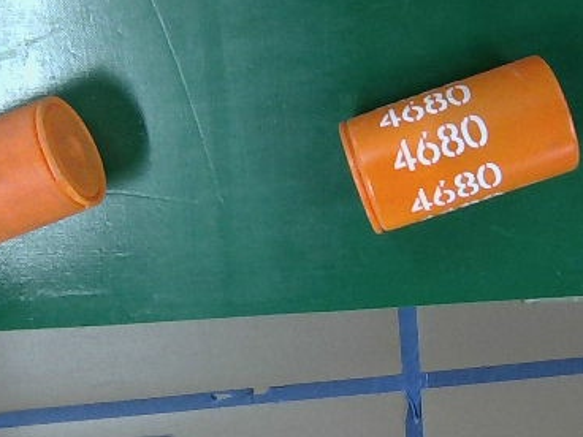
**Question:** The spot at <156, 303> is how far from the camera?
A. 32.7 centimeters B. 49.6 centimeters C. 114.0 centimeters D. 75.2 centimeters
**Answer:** A.

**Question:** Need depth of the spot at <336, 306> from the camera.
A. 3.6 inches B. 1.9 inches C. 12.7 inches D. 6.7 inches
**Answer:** C.

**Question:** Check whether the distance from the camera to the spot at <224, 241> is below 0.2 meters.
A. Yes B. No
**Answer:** B.

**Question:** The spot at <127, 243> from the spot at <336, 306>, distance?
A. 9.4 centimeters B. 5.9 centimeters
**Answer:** A.

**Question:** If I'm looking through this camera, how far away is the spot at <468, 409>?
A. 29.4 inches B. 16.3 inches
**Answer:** B.

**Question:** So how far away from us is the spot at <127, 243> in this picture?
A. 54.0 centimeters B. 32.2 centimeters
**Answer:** B.

